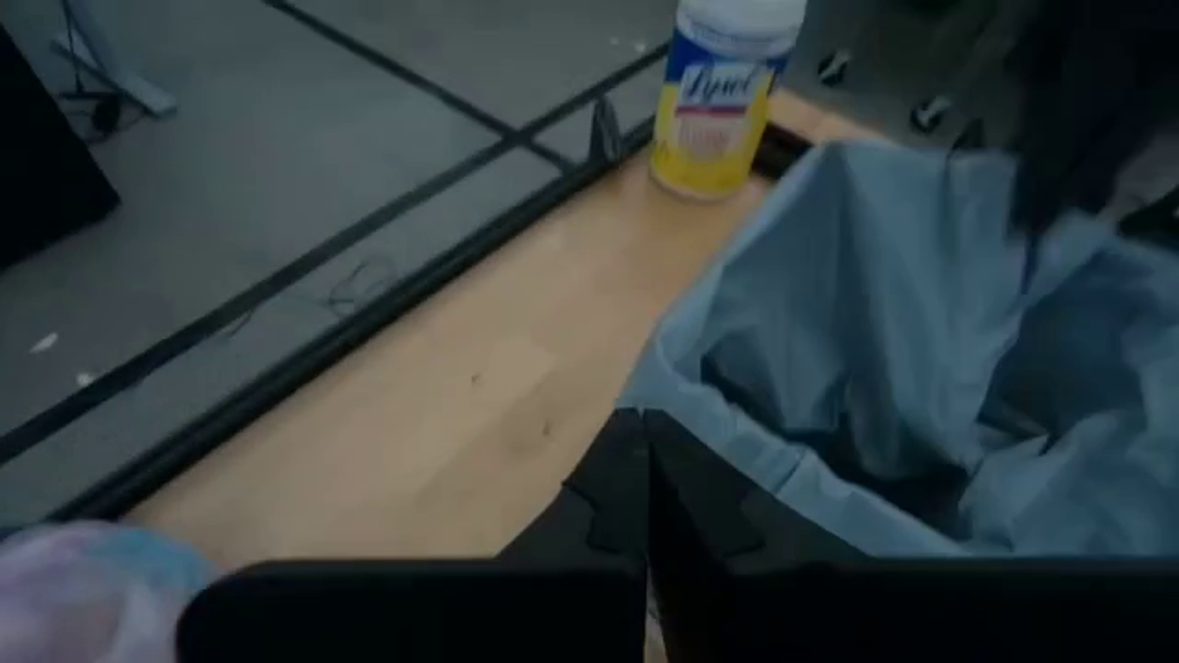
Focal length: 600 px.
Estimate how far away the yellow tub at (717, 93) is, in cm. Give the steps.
Real span ~ 9.8 cm
Opposite edges: (664, 81), (766, 103)
Span in pixels = sqrt((766 - 664)**2 + (103 - 81)**2) = 104 px
Distance from the camera = focal length * real span / span in pixels = 600 * 9.8 / 104 = 56.5 cm
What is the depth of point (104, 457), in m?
1.315
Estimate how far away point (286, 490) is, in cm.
40.8
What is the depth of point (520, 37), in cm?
269.4
